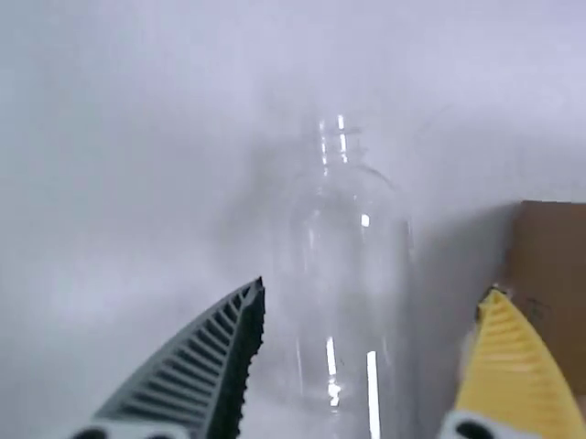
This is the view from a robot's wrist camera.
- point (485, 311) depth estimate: 109 mm
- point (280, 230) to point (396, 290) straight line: 49 mm
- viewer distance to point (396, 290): 155 mm
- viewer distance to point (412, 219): 153 mm
